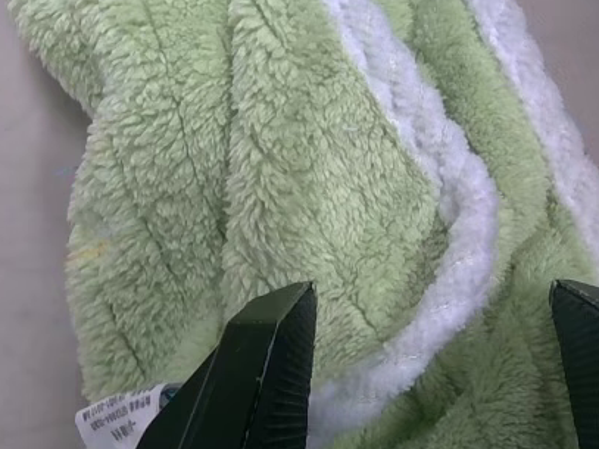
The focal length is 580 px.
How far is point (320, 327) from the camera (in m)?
0.10
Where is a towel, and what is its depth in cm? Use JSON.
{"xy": [308, 75], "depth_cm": 10.6}
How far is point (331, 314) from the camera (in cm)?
10.0
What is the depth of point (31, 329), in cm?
13.2
